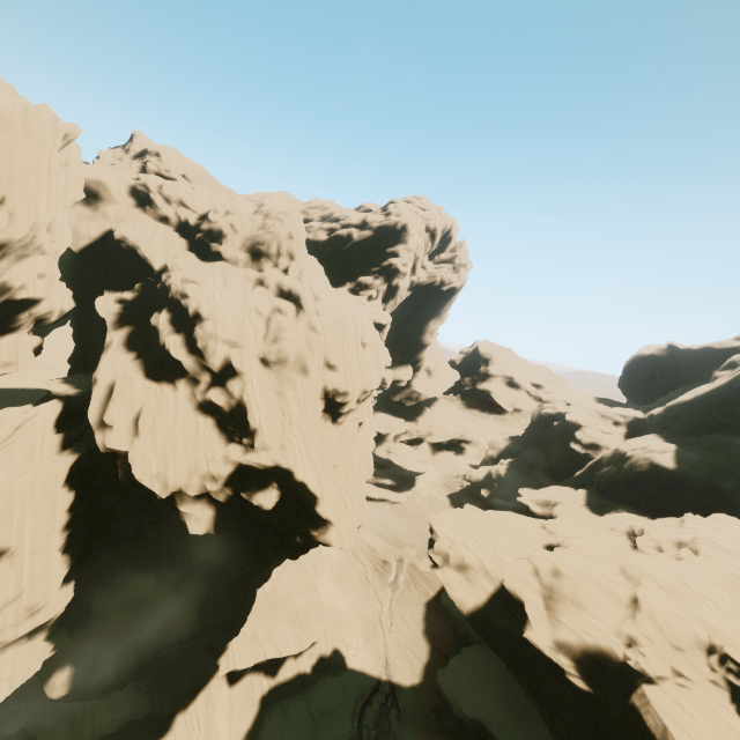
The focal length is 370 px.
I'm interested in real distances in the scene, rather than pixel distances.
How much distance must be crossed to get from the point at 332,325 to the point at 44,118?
84.2ft

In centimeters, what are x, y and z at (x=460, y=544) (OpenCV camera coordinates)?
(770, 1476, 3138)

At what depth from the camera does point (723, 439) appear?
42656 millimetres

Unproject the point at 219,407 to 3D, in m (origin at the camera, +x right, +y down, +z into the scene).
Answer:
(-12.37, 3.08, 30.34)

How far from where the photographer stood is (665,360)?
6656 cm

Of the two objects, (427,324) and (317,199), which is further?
(317,199)

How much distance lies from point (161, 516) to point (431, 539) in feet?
72.7

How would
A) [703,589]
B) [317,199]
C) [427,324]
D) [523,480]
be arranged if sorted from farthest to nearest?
[317,199] → [427,324] → [523,480] → [703,589]

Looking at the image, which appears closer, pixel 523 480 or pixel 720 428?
pixel 720 428

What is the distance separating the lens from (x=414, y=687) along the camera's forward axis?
36531mm

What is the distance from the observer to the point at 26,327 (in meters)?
31.3

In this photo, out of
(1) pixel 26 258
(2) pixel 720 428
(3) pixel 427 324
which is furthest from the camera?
(3) pixel 427 324

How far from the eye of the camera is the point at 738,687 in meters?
19.3

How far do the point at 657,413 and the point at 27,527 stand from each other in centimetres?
6655

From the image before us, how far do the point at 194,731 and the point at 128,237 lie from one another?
140 feet

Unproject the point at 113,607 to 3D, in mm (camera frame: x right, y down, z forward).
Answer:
(-17034, 15804, 24609)

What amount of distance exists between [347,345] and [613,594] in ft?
93.2

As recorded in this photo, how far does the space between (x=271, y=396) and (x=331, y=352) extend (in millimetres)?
7604

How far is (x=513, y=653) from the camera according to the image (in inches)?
981

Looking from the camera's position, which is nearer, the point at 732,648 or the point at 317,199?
the point at 732,648

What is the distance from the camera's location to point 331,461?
3441 centimetres

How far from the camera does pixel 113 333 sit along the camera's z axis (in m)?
33.0

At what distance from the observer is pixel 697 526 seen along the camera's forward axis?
30938 millimetres
